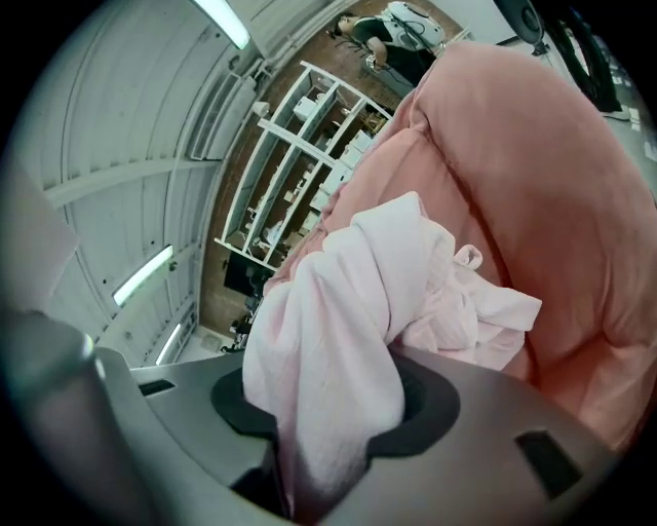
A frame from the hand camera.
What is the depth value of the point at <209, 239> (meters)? 3.36
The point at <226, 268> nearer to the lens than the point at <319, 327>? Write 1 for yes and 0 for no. 0
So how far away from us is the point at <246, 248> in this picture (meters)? 2.77
